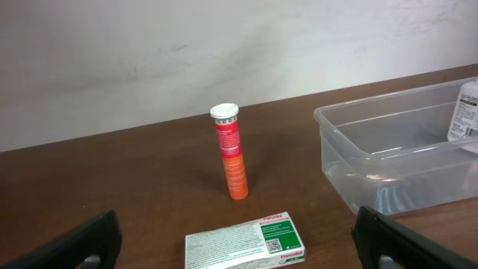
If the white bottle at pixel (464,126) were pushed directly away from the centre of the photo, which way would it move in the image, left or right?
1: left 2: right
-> 2
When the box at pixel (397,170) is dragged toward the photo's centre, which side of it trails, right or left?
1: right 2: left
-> 1
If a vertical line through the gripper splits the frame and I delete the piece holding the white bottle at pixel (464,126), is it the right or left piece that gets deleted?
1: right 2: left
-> 1
